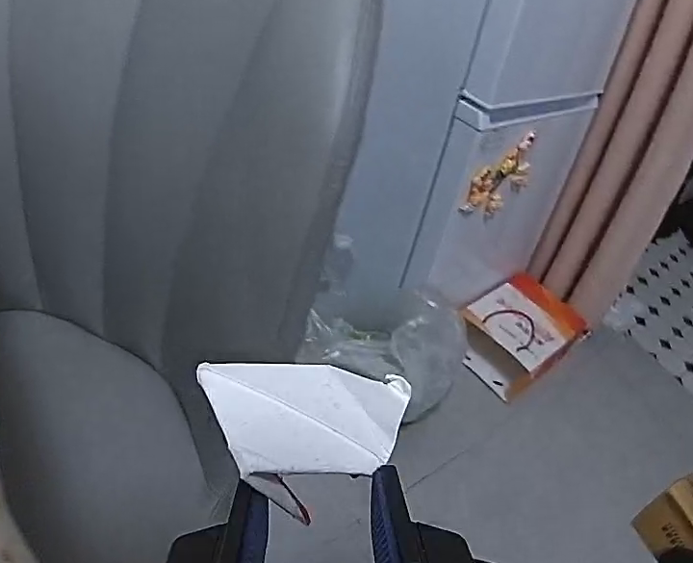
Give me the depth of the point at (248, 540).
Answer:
About 9.2 cm from the camera.
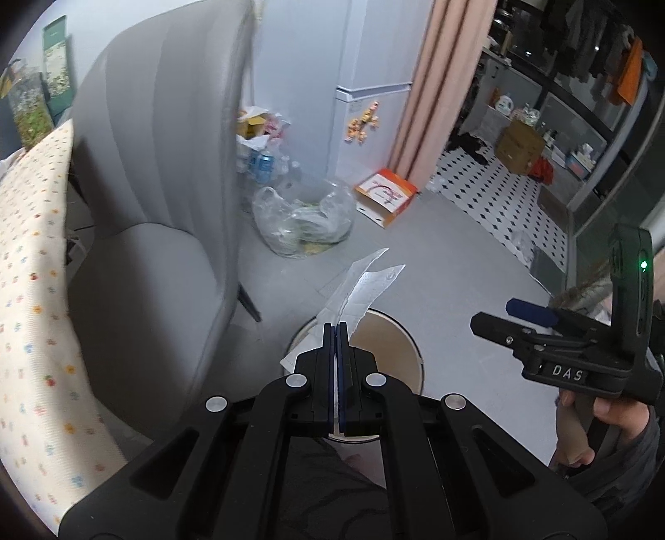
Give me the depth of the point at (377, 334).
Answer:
About 48.5 cm from the camera.
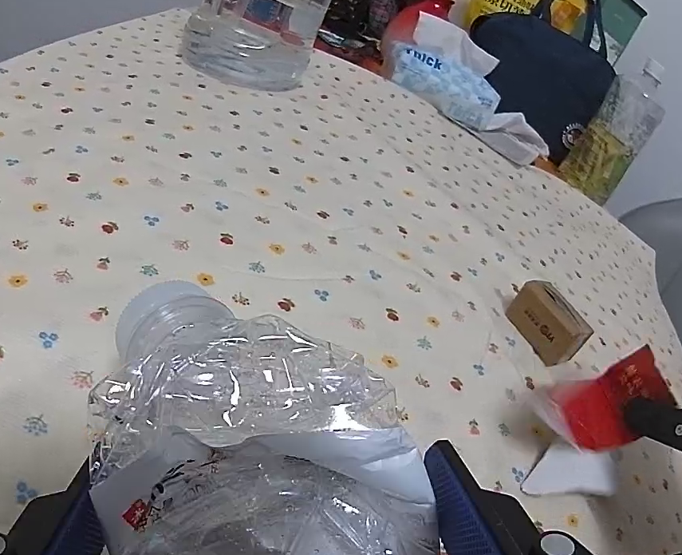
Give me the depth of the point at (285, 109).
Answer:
About 38.9 cm from the camera.
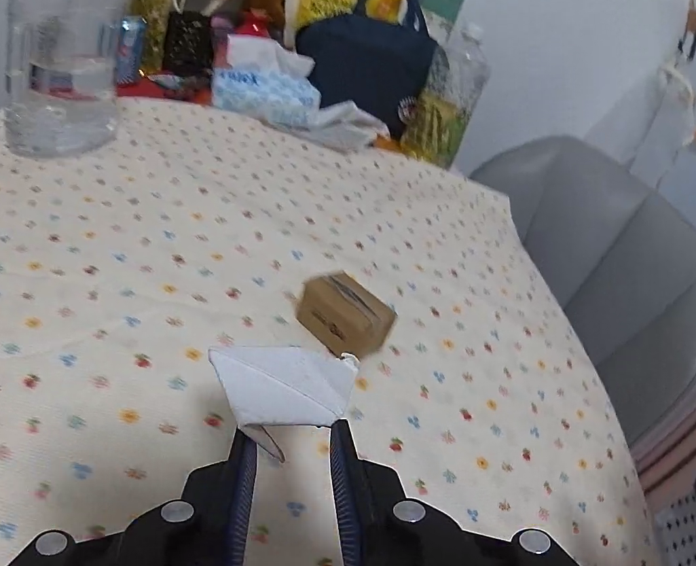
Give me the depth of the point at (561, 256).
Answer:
About 61.5 cm from the camera.
